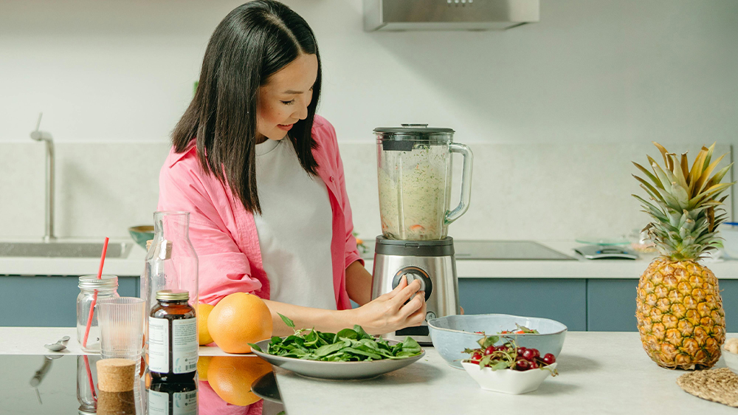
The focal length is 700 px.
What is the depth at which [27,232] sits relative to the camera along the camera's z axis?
107 inches

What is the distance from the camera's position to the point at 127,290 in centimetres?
221

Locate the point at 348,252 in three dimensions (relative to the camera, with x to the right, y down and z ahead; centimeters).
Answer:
(-5, 11, 169)

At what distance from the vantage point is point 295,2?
2738 mm

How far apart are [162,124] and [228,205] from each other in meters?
1.48

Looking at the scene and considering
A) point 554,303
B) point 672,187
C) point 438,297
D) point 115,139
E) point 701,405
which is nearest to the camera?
point 701,405

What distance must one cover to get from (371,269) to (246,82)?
3.62 ft

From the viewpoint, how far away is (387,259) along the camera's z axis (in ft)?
4.13

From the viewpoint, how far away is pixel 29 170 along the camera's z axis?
270cm

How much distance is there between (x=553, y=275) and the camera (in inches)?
87.7

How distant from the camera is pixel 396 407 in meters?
0.87

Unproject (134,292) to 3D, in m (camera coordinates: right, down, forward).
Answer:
(-0.75, 0.27, 2.21)

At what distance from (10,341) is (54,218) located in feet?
5.19

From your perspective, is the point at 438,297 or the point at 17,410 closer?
the point at 17,410

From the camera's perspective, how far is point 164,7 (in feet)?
8.87

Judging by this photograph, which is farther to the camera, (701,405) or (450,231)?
(450,231)

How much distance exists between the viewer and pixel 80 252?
2.60m

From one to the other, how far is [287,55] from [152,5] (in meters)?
1.61

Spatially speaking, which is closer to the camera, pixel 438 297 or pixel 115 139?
pixel 438 297

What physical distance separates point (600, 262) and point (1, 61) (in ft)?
7.65

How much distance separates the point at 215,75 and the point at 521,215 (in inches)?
69.5

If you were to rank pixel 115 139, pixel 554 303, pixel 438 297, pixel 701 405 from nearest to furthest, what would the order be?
pixel 701 405 < pixel 438 297 < pixel 554 303 < pixel 115 139

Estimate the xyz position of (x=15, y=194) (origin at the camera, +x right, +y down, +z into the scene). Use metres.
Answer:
(-1.38, -0.05, 2.70)
